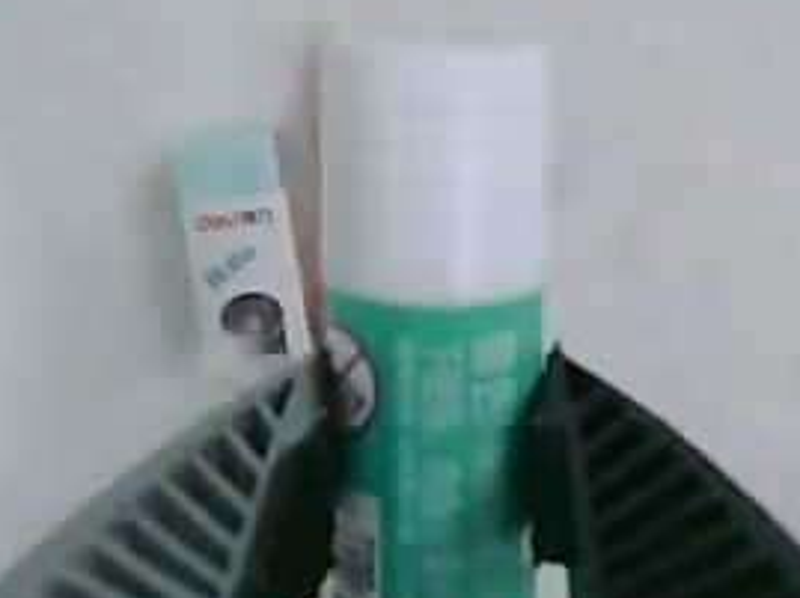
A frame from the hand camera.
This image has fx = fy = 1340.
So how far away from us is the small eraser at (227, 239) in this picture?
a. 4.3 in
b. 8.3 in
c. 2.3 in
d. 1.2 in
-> b. 8.3 in
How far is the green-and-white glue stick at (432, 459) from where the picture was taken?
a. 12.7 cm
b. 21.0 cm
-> a. 12.7 cm
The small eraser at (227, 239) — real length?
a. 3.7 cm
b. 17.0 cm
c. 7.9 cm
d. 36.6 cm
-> a. 3.7 cm
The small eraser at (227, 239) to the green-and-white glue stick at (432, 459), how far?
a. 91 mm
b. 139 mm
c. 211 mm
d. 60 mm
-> a. 91 mm
